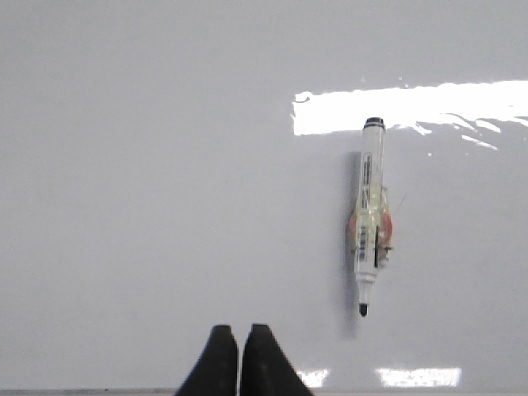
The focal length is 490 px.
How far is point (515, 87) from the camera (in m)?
0.384
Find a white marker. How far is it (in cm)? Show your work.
Pixel: (372, 232)
Edges: (372, 118), (372, 288)
Size in pixels = 288 - 118 = 170 px
True size ~ 12.0 cm
Depth = focal length * true size / size in pixels = 490 * 12.0 / 170 = 34.6 cm
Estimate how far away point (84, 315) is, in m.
0.333
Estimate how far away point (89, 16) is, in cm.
40.7
